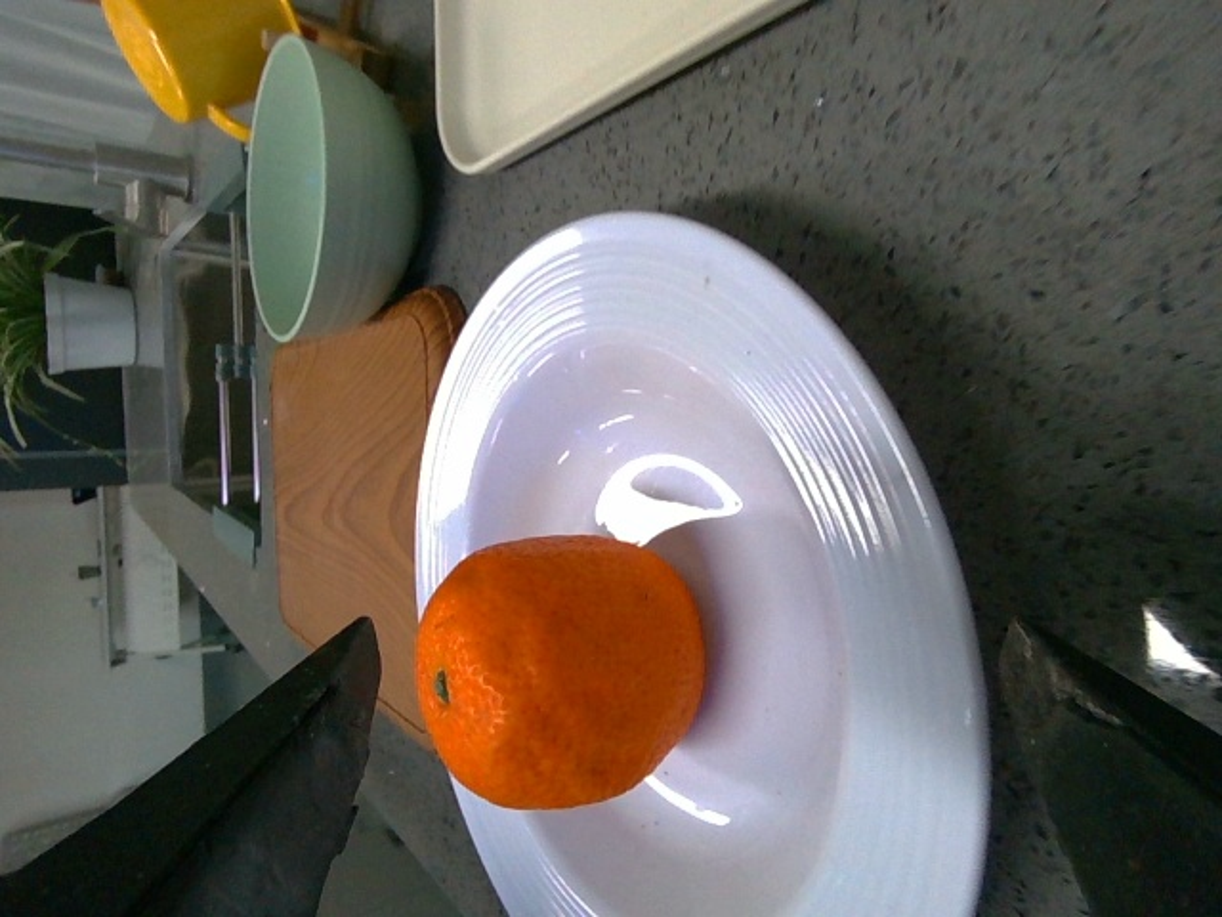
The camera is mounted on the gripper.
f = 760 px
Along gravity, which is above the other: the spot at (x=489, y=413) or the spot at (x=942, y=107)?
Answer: spot at (x=489, y=413)
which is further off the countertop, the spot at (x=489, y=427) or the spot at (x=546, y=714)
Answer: spot at (x=546, y=714)
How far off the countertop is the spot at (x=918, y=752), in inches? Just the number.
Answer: 1.3
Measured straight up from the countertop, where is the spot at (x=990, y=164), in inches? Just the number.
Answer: 0.0
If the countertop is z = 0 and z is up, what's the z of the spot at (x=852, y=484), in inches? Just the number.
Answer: 1.4
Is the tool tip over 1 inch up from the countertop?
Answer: yes
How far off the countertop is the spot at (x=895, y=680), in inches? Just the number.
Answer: 1.3
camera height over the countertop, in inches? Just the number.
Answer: 5.8
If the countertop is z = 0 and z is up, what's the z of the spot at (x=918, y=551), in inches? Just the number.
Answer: 1.4
